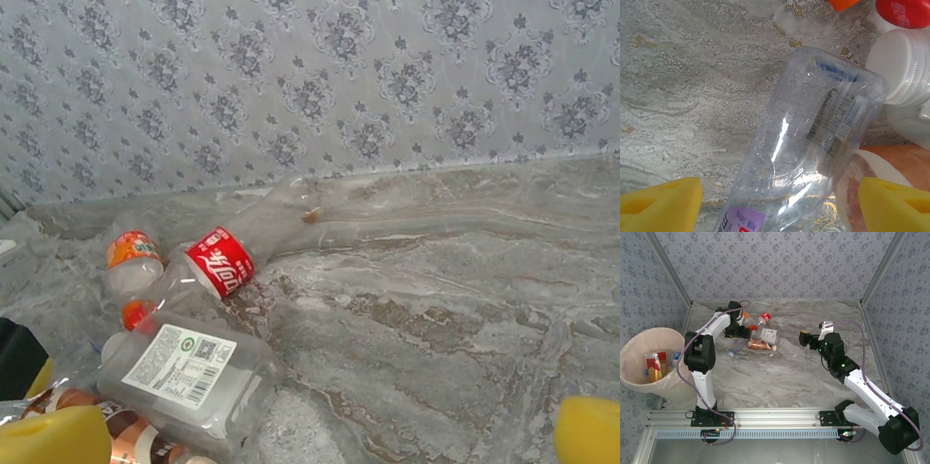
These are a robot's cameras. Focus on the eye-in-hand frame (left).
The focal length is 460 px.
If I'm looking through this camera, how far away is the orange-labelled bottle at x=135, y=257? Answer: 19.7 inches
If I'm looking through this camera, how far away is the spot at pixel x=394, y=97? Answer: 20.5 inches
If I'm looking through this camera, how far away is the spot at pixel x=2, y=382? Answer: 13.1 inches
